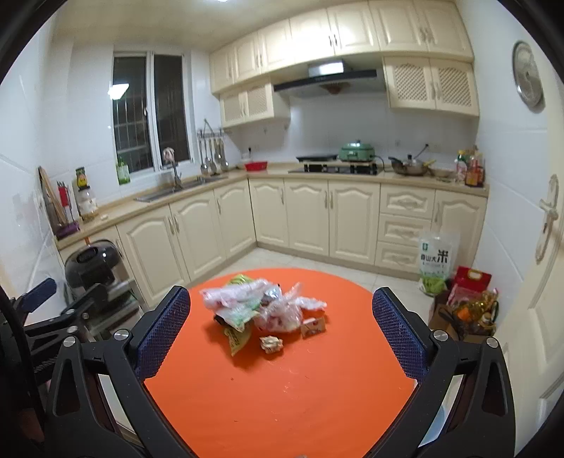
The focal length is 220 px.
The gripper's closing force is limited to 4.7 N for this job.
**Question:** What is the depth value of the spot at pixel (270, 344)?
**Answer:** Depth: 35cm.

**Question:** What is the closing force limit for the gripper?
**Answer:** The closing force limit is 4.7 N.

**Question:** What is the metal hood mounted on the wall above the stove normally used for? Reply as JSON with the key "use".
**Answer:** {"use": "drawing away smoke, steam and cooking smells"}

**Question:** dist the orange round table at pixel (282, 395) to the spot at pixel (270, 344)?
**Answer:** The distance is about 10cm.

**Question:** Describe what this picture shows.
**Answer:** A robot gripper with two dark fingers is held over an orange table with a pile of plastic bags and small items on it, in a white-tiled kitchen with cream cabinets.

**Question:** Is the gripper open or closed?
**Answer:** It is open.

